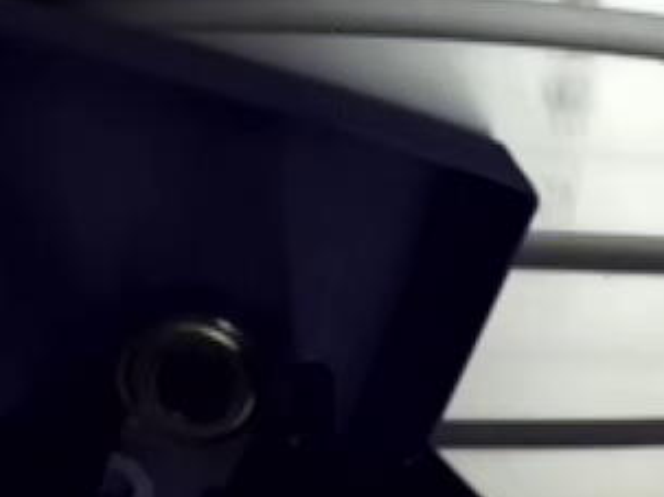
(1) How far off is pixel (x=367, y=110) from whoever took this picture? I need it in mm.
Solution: 154 mm
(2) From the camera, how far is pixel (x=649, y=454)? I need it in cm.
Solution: 20.6 cm
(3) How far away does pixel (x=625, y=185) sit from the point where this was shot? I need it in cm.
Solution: 17.6 cm
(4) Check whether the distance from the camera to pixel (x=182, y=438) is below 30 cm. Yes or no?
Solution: yes
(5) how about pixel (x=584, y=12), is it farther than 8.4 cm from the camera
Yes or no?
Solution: yes
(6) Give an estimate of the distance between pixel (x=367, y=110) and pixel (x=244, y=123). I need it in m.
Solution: 0.028 m
